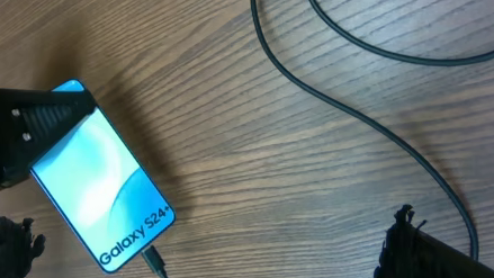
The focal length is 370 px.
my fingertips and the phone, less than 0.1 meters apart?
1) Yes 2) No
2
